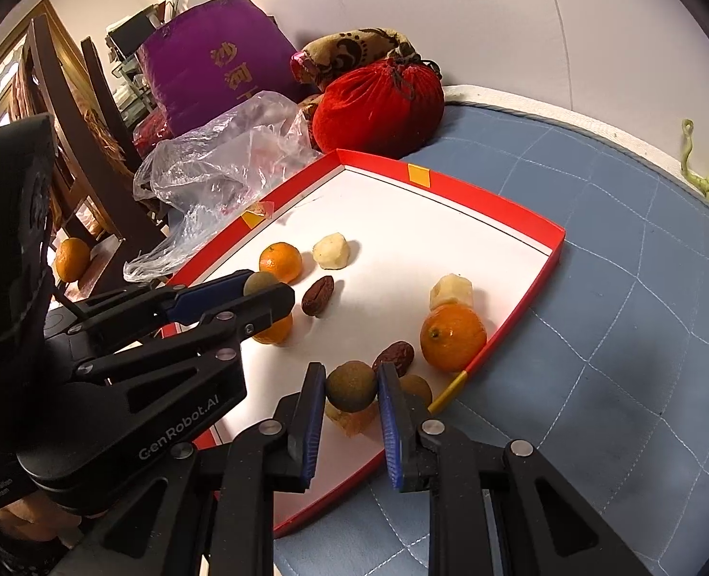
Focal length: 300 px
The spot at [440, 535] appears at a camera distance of 4.2 cm.
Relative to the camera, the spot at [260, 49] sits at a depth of 35.6 cm.
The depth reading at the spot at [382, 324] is 19.0 cm.
